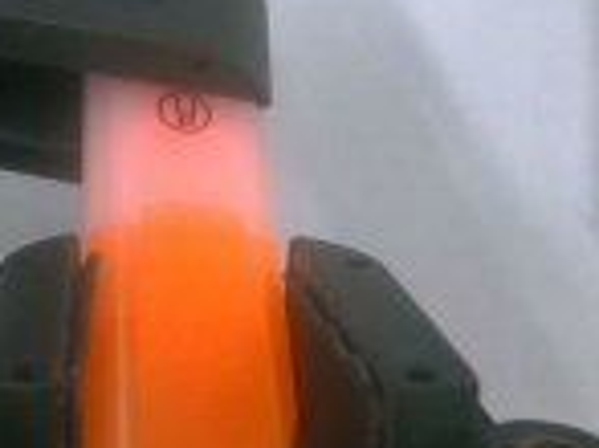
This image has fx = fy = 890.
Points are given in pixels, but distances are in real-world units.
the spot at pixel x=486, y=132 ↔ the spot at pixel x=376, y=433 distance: 12.9 centimetres
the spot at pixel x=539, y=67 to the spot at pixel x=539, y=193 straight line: 2.8 centimetres
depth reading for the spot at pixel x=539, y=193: 18.6 centimetres
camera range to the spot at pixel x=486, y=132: 19.1 centimetres
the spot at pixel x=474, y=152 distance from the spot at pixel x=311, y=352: 11.5 centimetres
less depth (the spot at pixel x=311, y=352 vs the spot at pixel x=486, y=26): the spot at pixel x=311, y=352
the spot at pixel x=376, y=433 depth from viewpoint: 7.1 centimetres
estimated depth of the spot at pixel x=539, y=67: 19.6 centimetres
